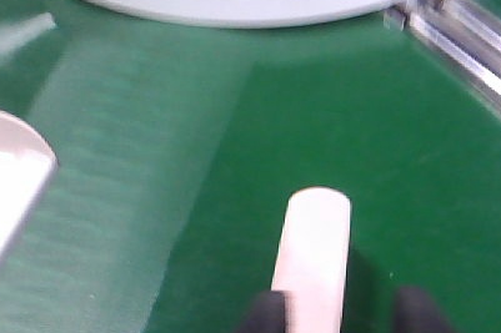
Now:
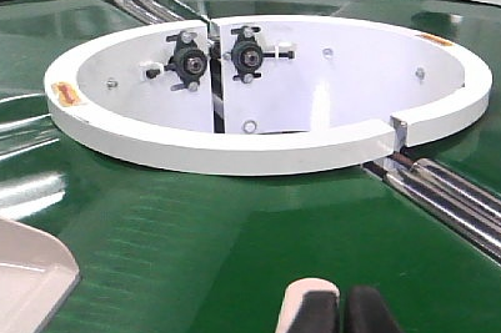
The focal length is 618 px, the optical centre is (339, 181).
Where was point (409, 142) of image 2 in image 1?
out of view
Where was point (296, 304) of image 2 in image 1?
[300, 224]
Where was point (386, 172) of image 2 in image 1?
[409, 17]
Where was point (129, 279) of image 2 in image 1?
[113, 167]
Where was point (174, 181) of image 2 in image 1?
[159, 33]
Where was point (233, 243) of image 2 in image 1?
[229, 119]
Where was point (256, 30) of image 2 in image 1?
out of view
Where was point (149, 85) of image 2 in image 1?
out of view
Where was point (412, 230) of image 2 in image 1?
[436, 99]
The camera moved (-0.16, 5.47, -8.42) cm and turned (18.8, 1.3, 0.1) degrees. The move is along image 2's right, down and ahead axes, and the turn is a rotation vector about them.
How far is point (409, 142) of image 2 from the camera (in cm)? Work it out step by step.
In image 1: out of view, so can't triangulate
Depth ≈ 74.2 cm
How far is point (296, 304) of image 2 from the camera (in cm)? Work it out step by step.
In image 1: (300, 224)
Lens distortion: small
Corrected for the turn = (300, 224) rotated by (-18.8, -1.3, -0.1) degrees = (282, 441)
Parallax in y = 441 - 304 = 137 px
Pixels from centre = 441 - 181 = 260 px
Depth = (focal length × move down - pixels from centre × move ahead) / parallax = (618 × 5.47 - 260 × (-8.42)) / 137 = (3380.46 - (-2189.2)) / 137 = 5569.66 / 137 = 40.7 cm
